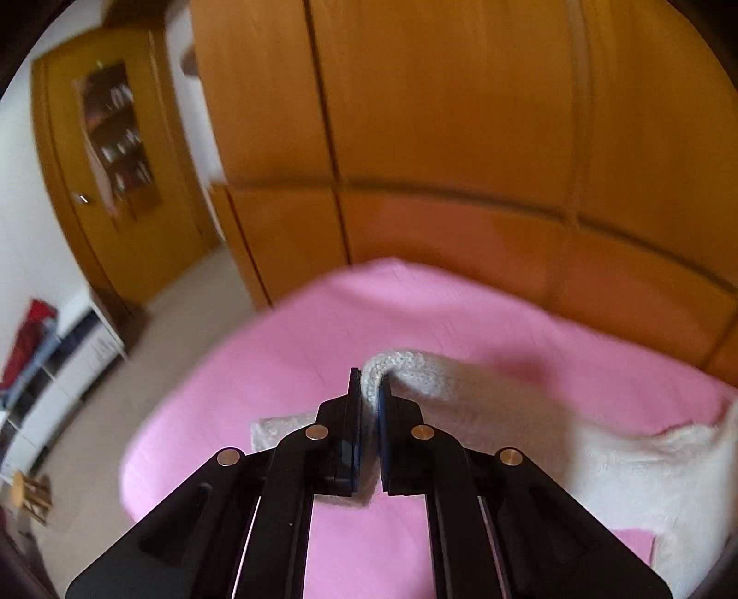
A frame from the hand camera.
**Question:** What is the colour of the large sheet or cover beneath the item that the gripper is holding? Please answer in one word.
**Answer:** Pink

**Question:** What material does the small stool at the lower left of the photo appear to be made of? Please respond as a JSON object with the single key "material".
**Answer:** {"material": "wood"}

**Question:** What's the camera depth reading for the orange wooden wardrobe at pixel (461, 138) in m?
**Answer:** 0.277 m.

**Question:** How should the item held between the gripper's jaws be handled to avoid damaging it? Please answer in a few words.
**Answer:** Grip gently; avoid snagging or stretching.

